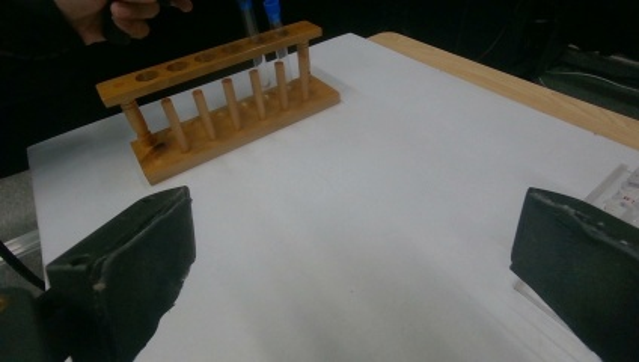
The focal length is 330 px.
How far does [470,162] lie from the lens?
0.324 m

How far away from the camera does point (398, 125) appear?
375 mm

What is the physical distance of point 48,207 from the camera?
316 mm

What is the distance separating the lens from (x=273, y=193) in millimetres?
310

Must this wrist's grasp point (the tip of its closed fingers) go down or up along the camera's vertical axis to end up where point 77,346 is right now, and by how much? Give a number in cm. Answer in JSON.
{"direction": "down", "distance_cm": 2.4}

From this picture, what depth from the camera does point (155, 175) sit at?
12.73 inches

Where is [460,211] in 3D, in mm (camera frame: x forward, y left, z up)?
(281, -121, -27)

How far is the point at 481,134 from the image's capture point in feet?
1.161

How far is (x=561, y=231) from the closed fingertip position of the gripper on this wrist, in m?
0.061

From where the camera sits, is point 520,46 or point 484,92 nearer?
point 484,92

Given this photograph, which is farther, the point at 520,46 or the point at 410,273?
the point at 520,46

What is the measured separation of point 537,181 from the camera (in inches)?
11.81

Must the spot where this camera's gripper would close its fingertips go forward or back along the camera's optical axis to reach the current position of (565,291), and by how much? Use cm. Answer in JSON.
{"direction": "back", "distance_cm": 4.0}

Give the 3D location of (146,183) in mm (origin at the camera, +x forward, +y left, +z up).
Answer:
(331, 175, -3)

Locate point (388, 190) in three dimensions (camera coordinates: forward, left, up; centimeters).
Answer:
(30.3, -6.4, -1.0)

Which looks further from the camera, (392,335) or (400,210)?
(400,210)

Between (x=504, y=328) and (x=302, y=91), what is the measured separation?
12.04 inches

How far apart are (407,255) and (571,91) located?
1.775 m

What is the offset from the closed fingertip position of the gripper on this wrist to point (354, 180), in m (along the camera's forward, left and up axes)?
(0.204, -0.026, 0.007)

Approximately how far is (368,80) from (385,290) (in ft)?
1.015

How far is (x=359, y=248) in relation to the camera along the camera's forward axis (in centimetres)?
26.1

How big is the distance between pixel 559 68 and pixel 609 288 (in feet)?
6.884

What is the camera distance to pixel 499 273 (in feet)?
0.780

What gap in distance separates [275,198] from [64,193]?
21.8cm

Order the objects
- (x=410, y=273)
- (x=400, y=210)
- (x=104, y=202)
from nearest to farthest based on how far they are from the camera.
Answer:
(x=410, y=273) → (x=400, y=210) → (x=104, y=202)

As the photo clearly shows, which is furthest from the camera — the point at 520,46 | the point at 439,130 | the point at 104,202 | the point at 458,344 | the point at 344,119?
the point at 520,46

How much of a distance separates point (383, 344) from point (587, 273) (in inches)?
6.50
